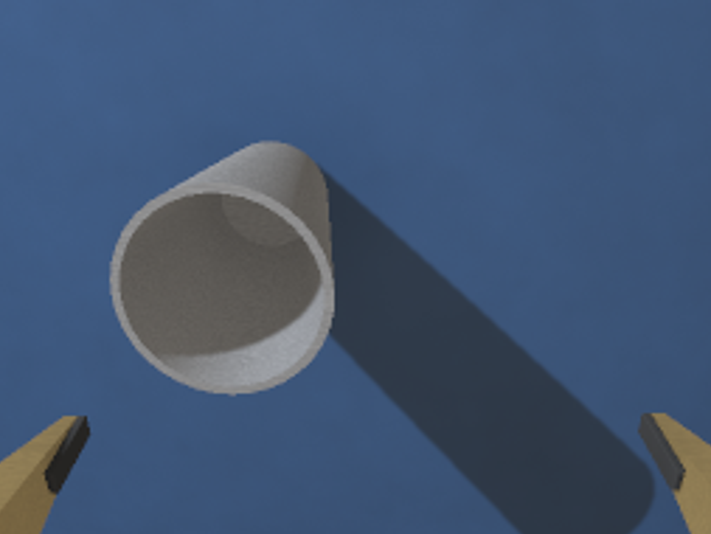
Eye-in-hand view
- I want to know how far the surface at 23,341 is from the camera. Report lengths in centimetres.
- 34.5 centimetres
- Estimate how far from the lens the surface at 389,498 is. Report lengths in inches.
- 14.6 inches
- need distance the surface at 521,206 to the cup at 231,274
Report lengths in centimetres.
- 12.7 centimetres
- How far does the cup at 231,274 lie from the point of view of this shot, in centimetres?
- 28.6 centimetres
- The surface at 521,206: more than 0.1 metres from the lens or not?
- yes
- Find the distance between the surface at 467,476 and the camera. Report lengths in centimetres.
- 36.3 centimetres
